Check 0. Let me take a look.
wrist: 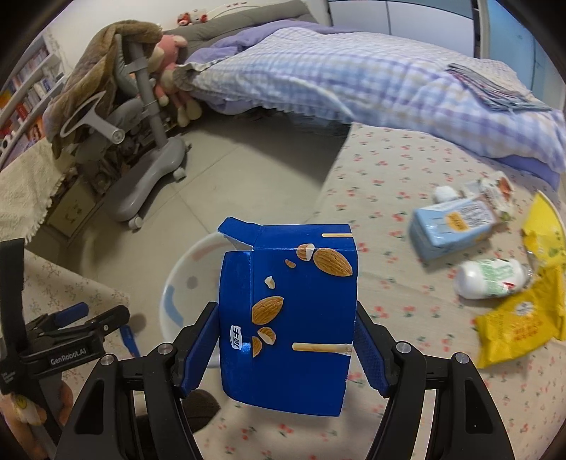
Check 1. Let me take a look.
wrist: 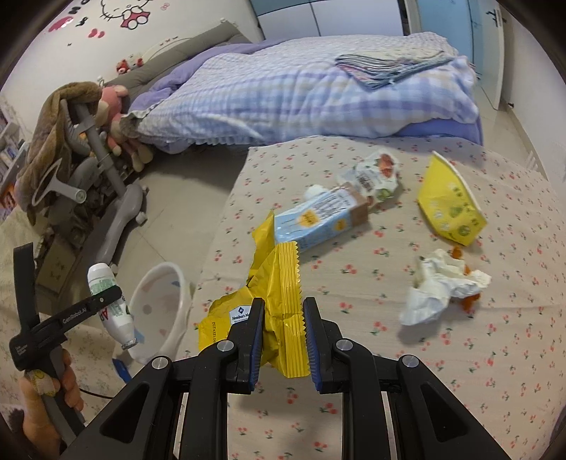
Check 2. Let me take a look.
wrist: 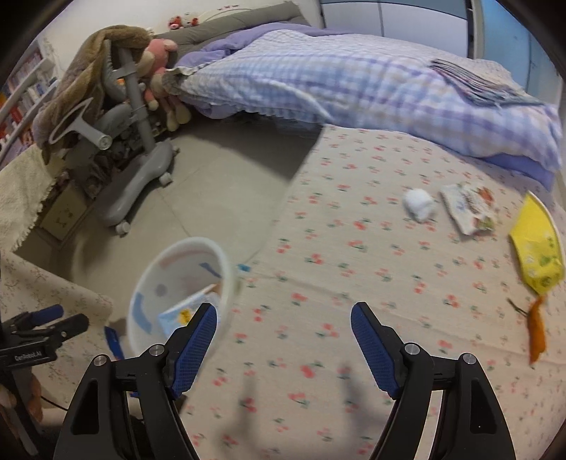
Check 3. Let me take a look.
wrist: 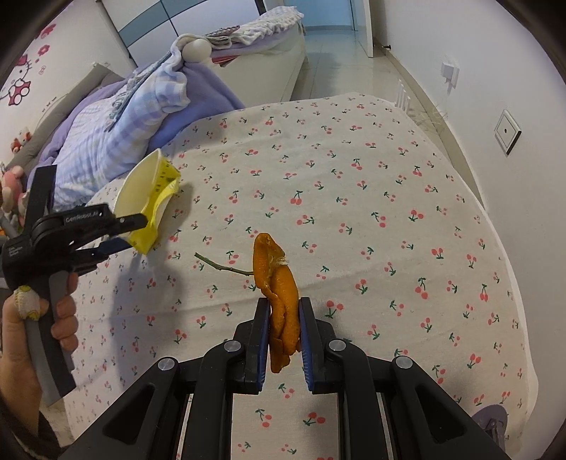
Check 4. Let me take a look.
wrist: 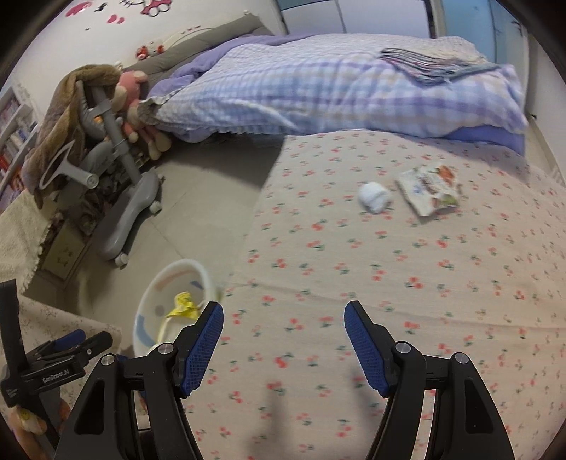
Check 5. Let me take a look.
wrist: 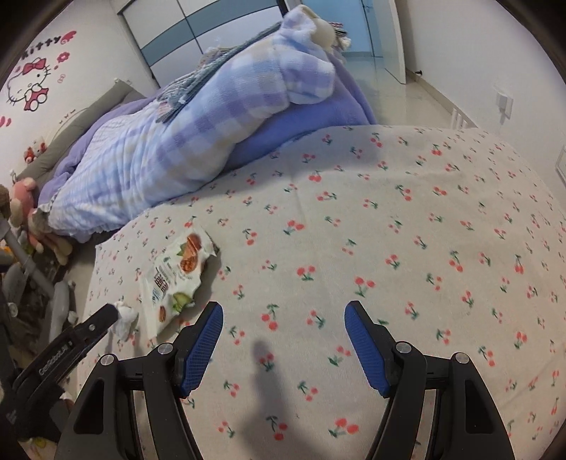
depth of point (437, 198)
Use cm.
17
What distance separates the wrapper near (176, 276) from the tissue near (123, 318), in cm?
8
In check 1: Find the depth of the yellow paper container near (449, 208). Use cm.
20
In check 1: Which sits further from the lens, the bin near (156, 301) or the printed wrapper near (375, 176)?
bin
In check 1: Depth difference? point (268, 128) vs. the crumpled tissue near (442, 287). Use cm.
35
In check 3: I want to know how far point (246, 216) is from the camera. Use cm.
23
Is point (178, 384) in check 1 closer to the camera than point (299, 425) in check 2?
yes
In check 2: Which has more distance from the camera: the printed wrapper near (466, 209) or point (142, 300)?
point (142, 300)
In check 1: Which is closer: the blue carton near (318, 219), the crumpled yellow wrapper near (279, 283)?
crumpled yellow wrapper
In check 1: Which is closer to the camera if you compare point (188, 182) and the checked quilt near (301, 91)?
checked quilt near (301, 91)
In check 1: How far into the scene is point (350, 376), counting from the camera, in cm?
6
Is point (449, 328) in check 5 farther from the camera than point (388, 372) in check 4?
yes
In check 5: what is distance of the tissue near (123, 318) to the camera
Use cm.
17
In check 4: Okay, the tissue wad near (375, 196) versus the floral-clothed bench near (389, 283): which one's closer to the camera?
floral-clothed bench
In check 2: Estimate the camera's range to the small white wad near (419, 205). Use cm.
21
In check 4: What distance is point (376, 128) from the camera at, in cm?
34
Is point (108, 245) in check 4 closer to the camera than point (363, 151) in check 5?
no
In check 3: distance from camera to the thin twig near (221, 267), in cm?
21
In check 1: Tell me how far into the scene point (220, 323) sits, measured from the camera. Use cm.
15
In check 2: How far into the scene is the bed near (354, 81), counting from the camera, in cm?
36
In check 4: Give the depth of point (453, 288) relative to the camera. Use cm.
17
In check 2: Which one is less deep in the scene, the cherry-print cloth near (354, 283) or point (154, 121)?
cherry-print cloth near (354, 283)
